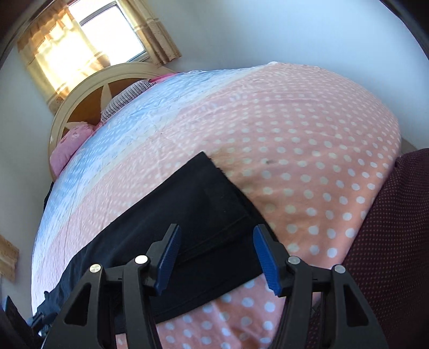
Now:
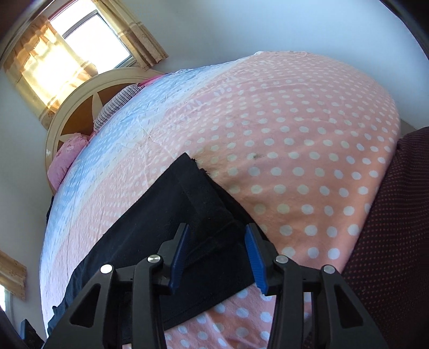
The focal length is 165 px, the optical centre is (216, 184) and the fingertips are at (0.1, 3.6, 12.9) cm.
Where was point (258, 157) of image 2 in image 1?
[271, 162]
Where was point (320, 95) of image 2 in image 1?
[329, 112]
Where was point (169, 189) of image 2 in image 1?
[186, 184]
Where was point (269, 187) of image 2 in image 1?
[278, 189]
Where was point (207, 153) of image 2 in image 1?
[223, 154]
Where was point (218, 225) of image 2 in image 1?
[232, 220]
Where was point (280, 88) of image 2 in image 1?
[293, 101]
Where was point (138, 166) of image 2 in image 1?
[150, 160]
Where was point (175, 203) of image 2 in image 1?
[192, 197]
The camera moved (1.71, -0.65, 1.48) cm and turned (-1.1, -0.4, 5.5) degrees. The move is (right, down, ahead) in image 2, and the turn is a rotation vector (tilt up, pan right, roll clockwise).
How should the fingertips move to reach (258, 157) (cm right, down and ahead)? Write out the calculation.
In image 1: (271, 162)
Lens distortion: small
With the camera's turn undone = (271, 162) rotated by (1.1, 0.4, -5.5) degrees = (270, 153)
Disparity in x = 270 − 258 = 12 px
Pixels from centre = 270 − 216 = 54 px
Depth = (focal length × move right − pixels from centre × move ahead) / disparity = (165 × 1.71 − 54 × 1.48) / 12 = (282.15 − 79.92) / 12 = 202.23 / 12 = 16.9 cm
Right of the camera ≈ 4.5 cm
Down from the camera ≈ -2.9 cm
From the fingertips = (right, down, depth) − fingertips = (4.5, -2.9, 16.9) − (0.1, 3.6, 12.9) = (4.4, -6.5, 4.0) cm
Between the fingers? no
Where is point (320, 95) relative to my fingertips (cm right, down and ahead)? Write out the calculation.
In image 1: (329, 112)
Lens distortion: too large to triangulate
Depth ≈ 17.0 cm
Right of the camera ≈ 14.5 cm
Down from the camera ≈ -12.4 cm
From the fingertips = (right, down, depth) − fingertips = (14.5, -12.4, 17.0) − (0.1, 3.6, 12.9) = (14.4, -16.0, 4.1) cm
Between the fingers? no
